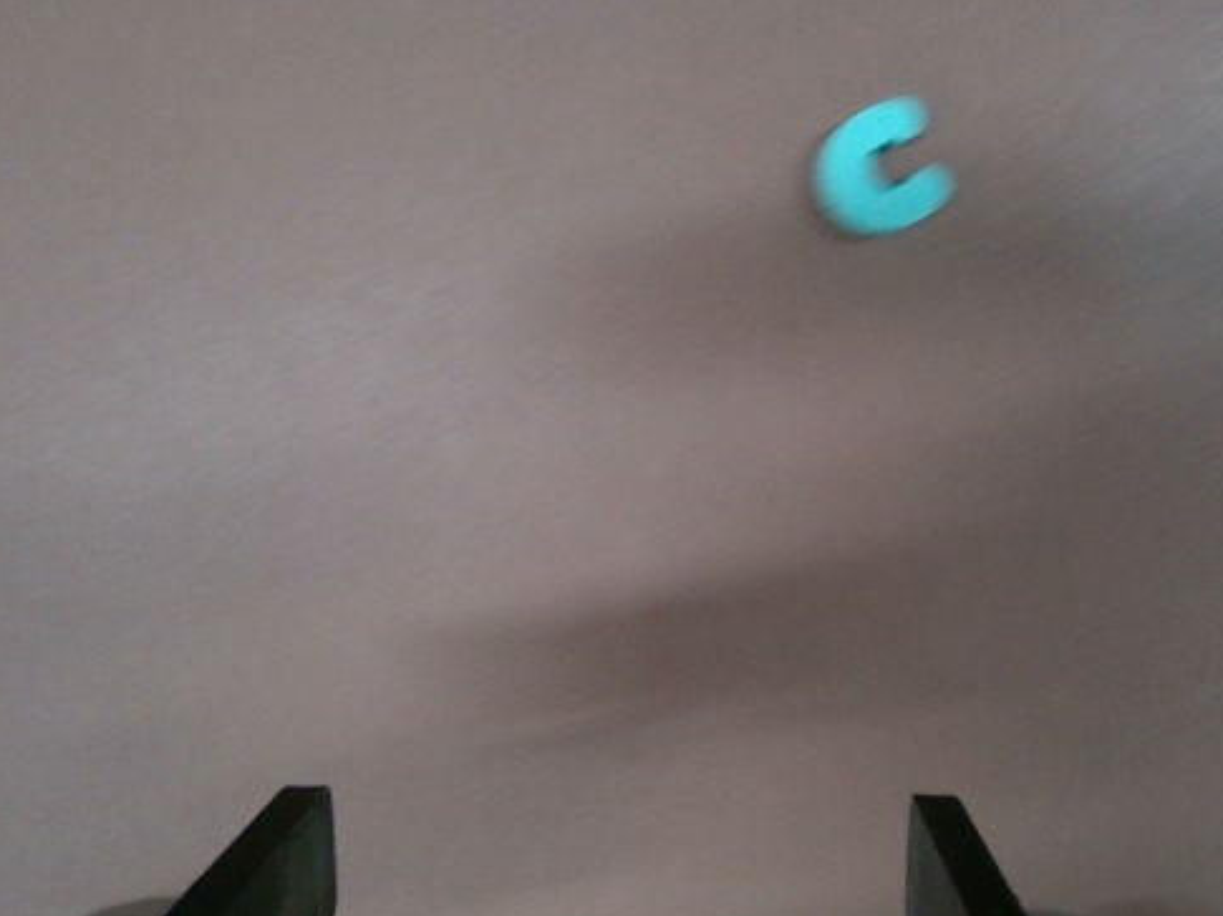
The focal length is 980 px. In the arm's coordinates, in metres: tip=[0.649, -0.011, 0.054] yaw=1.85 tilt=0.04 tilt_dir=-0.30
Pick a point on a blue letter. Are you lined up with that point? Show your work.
Blue letter: at (868, 203)
Spot straight below the gripper: (643, 715)
Error right in the image ≈ 0.050 m
Error up in the image ≈ 0.112 m
Image right, in the arm's axes = (cos(yaw), sin(yaw)) = (cos(1.85), sin(1.85)) = (-0.276, 0.961)
Image up, in the arm's axes = (-sin(yaw), cos(yaw)) = (-0.961, -0.276)
Move = error right * image right + error up * image up = 0.050 * (-0.276, 0.961) + 0.112 * (-0.961, -0.276) = (-0.121, 0.017) m
Goal = tip + move = (0.649, -0.011) + (-0.121, 0.017) = (0.528, 0.006) m
Distance to move = sqrt((-0.121)^2 + 0.017^2) = 0.122 m
Lined up (within 0.02 m)? 0.122 >= 0.02, so no
